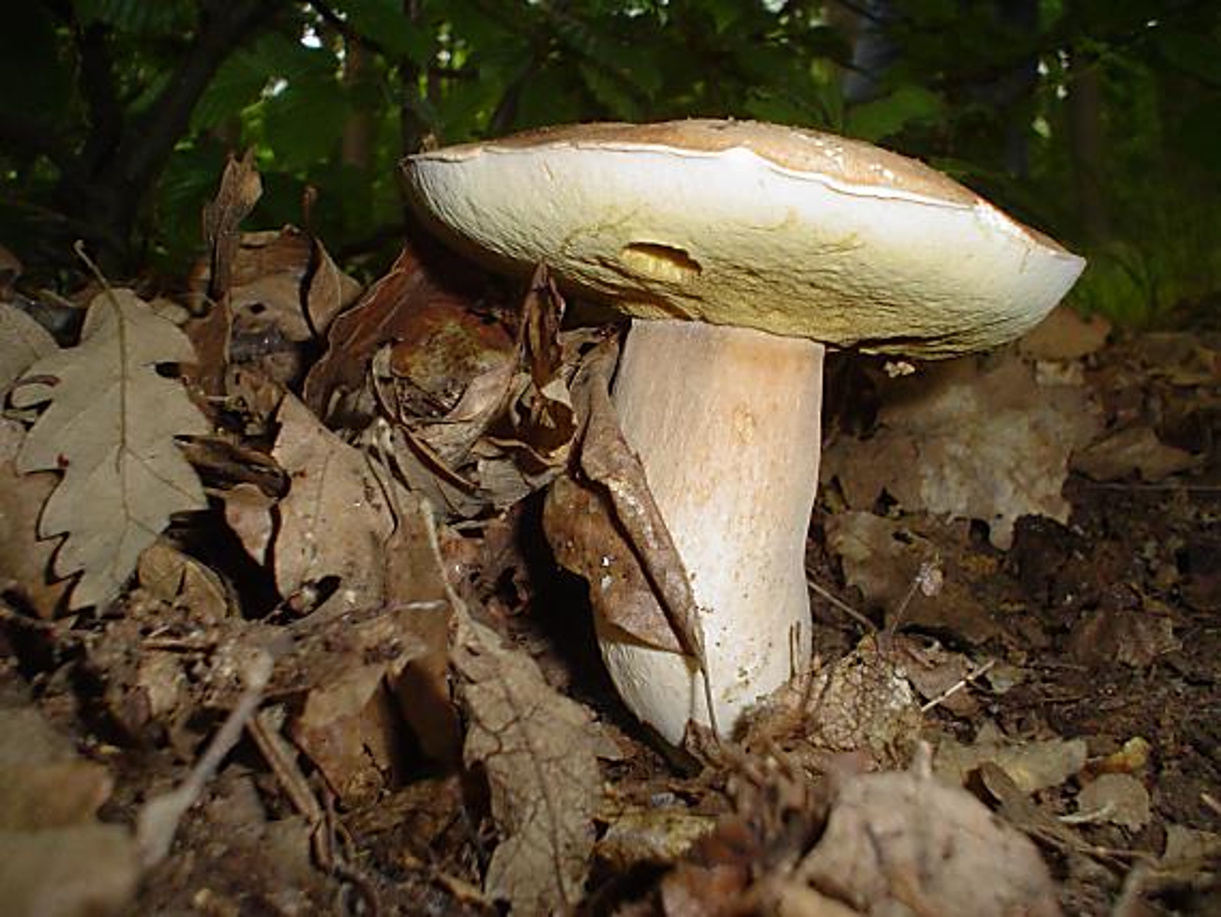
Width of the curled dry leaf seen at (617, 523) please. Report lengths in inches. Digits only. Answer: 1
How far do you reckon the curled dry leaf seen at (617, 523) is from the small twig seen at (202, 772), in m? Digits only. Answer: 0.12
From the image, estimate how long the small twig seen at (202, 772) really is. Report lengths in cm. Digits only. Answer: 3
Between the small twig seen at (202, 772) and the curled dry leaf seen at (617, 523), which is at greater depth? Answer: curled dry leaf
